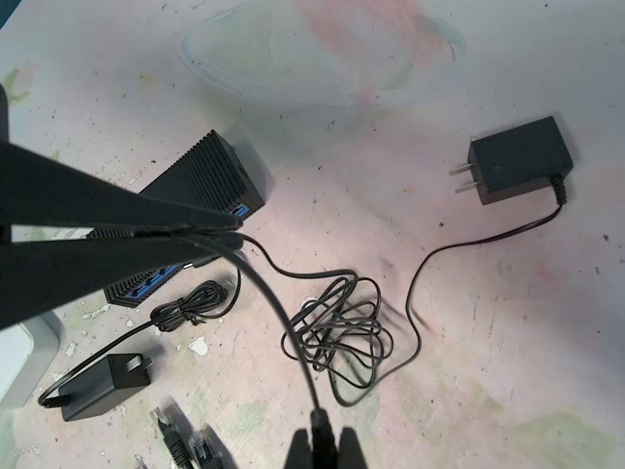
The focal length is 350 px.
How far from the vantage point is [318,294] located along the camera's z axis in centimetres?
25.6

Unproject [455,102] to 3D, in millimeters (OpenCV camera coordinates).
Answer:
(108, -92, 263)

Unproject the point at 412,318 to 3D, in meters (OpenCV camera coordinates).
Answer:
(0.067, 0.053, 0.232)

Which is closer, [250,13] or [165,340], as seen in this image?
[165,340]

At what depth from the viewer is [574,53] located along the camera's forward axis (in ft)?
0.808

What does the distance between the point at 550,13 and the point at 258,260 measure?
0.277m

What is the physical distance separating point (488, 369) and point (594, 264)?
0.087 m

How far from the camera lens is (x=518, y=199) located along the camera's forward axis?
0.231 meters

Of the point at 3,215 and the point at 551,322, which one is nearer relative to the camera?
the point at 3,215

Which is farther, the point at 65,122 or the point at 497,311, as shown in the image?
the point at 65,122

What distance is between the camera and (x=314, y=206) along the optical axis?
276mm

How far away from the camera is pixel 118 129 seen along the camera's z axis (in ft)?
1.212

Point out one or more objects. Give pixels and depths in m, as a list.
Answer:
- table [571, 353]: 0.199 m
- switch [207, 173]: 0.283 m

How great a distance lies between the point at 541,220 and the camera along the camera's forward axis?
0.215 meters

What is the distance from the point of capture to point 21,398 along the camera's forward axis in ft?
1.012

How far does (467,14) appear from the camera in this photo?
28.0 cm

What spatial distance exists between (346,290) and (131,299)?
0.589ft

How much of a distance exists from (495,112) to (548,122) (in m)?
0.044
